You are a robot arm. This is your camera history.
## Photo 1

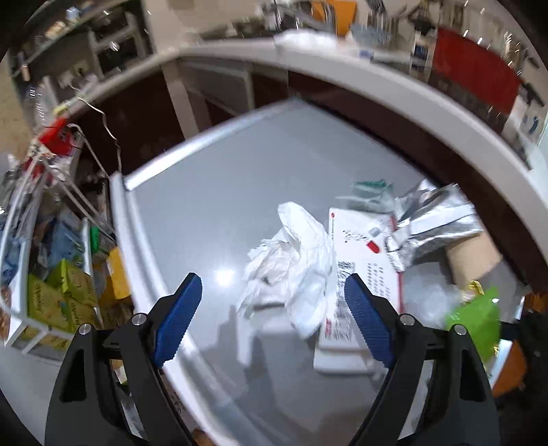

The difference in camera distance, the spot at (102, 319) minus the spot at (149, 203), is 153mm.
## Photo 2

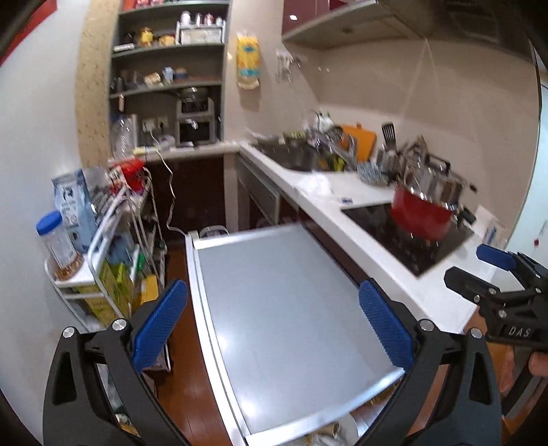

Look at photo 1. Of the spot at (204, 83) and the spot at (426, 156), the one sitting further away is the spot at (204, 83).
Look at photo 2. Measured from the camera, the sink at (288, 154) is 1241mm away.
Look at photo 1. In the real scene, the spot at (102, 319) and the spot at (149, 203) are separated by 455mm, point to point.
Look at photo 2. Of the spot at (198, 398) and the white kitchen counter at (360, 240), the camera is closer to the white kitchen counter at (360, 240).
